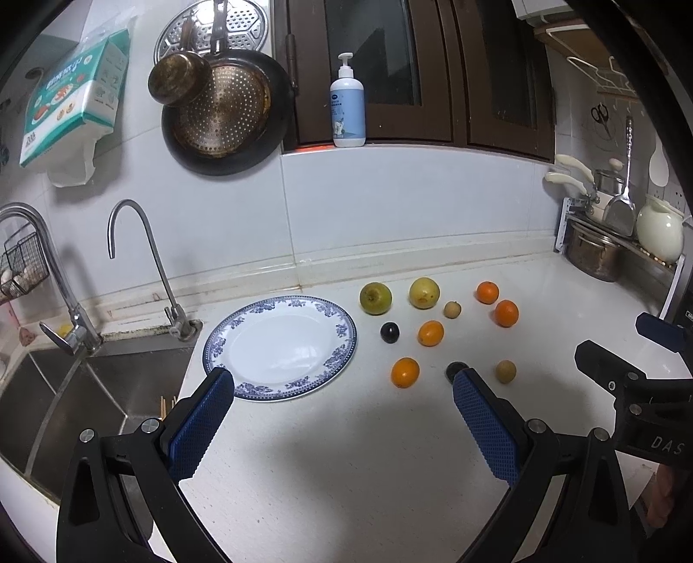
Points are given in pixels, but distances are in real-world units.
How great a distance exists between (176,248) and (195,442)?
0.46 meters

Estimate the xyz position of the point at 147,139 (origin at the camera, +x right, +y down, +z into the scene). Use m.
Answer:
(-0.340, -0.269, 0.309)

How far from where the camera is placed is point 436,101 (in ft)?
1.40

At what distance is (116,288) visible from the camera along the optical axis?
0.43 m

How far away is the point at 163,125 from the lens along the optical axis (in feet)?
0.95

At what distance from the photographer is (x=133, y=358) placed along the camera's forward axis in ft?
1.19

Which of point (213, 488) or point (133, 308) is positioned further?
point (133, 308)

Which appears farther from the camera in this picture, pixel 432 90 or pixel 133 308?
pixel 133 308

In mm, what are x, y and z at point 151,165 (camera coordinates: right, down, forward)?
(-336, -225, 336)

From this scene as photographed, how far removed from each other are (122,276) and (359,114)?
56.7 centimetres

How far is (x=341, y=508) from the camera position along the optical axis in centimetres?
16.9

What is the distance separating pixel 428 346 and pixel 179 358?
0.38 metres

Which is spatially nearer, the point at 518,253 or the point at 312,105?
the point at 312,105

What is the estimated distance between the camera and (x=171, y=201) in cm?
38.0

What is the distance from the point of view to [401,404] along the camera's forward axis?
0.26 metres

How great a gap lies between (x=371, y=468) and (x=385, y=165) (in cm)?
44.7

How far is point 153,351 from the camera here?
14.95 inches

